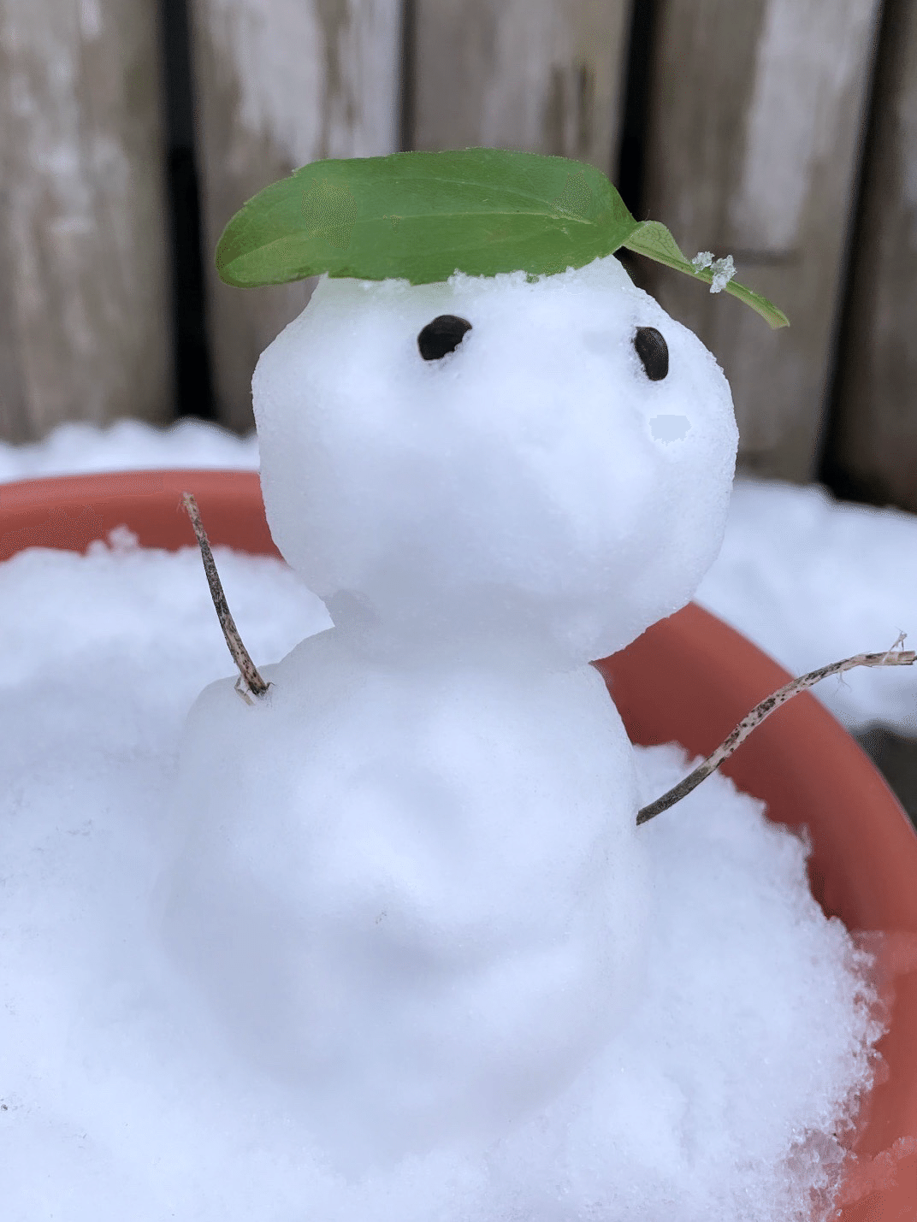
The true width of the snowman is 6.3 cm.
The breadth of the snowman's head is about 6.7 cm.
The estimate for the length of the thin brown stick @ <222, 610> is 3.5 cm.
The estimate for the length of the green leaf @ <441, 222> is 7.9 cm.
